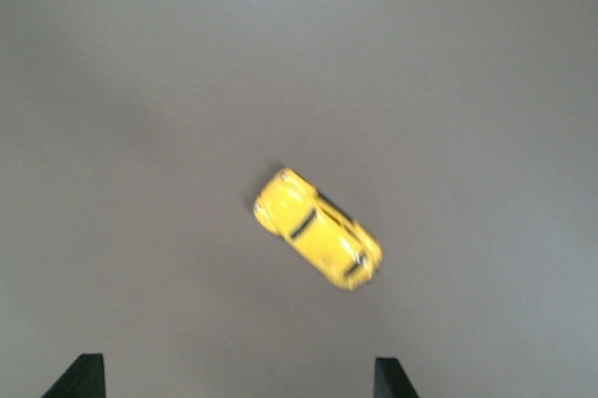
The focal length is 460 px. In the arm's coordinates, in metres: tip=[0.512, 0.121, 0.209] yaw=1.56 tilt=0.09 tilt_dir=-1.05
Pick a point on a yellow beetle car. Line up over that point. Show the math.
Yellow beetle car: at (290, 209)
Spot straight below the gripper: (276, 232)
Error right in the image ≈ 0.012 m
Error up in the image ≈ 0.024 m
Image right, in the arm's axes = (cos(yaw), sin(yaw)) = (cos(1.56), sin(1.56)) = (0.011, 1.000)
Image up, in the arm's axes = (-sin(yaw), cos(yaw)) = (-1.000, 0.011)
Move = error right × image right + error up × image up = 0.012 × (0.011, 1.000) + 0.024 × (-1.000, 0.011) = (-0.024, 0.012) m
Target = tip + move = (0.512, 0.121) + (-0.024, 0.012) = (0.488, 0.133) m
Length of the move = √((-0.024)² + 0.012²) = 0.027 m
Lined up already (within 0.02 m)? 0.027 ≥ 0.02, so no
